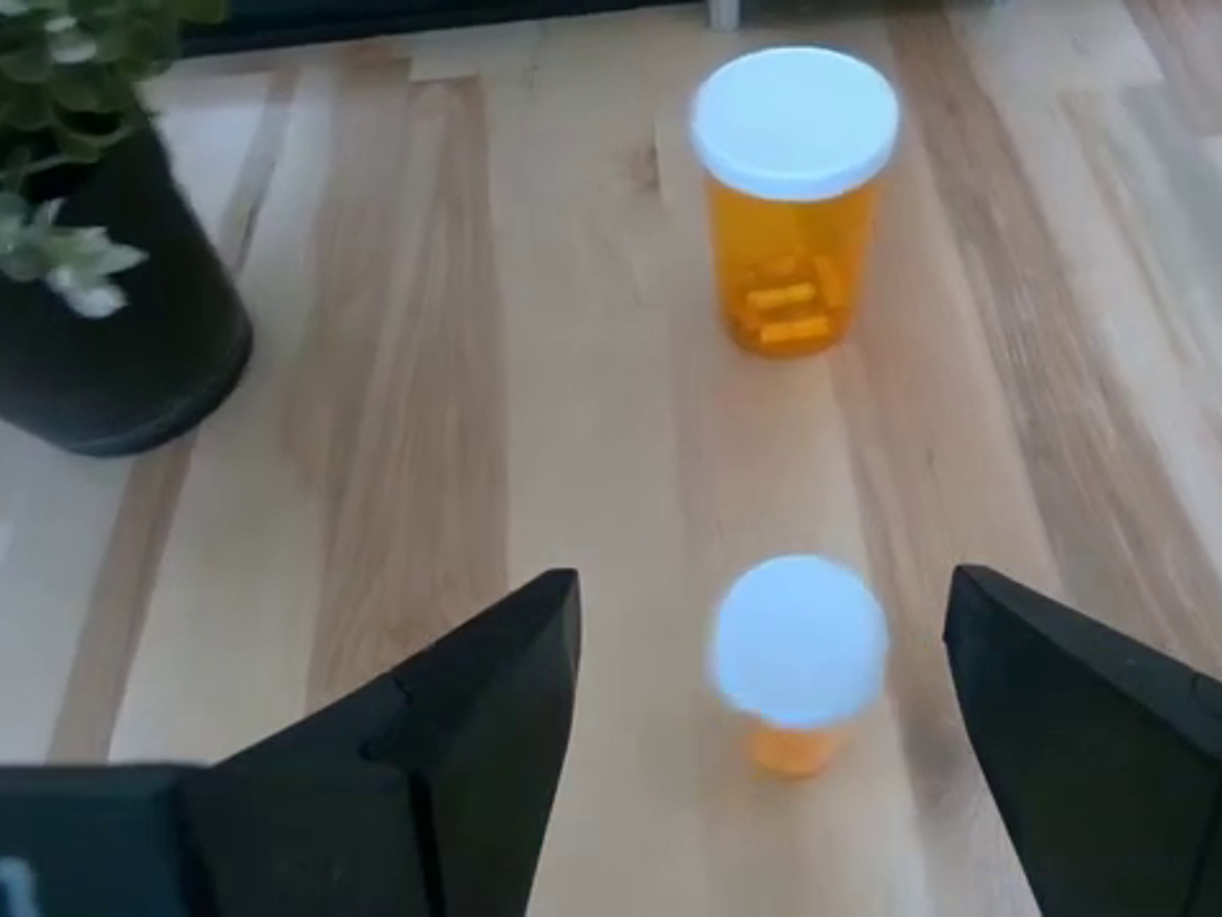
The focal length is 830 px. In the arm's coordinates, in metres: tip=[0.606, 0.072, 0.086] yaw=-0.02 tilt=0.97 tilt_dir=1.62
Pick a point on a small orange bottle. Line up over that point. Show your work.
Small orange bottle: at (795, 666)
Where the gripper would land: (776, 661)
Gap right in the picture ≈ 0.003 m
Gap up in the picture ≈ -0.001 m
Picture right, in the arm's axes = (cos(yaw), sin(yaw)) = (cos(-0.02), sin(-0.02)) = (1.000, -0.020)
Picture up, in the arm's axes = (-sin(yaw), cos(yaw)) = (0.020, 1.000)
Move = gap right * picture right + gap up * picture up = 0.003 * (1.000, -0.020) + (-0.001) * (0.020, 1.000) = (0.003, -0.001) m
Goal = tip + move = (0.606, 0.072) + (0.003, -0.001) = (0.609, 0.071) m
Distance to move = sqrt(0.003^2 + (-0.001)^2) = 0.003 m
Lined up before moving (within 0.02 m)? 0.003 < 0.02, so yes
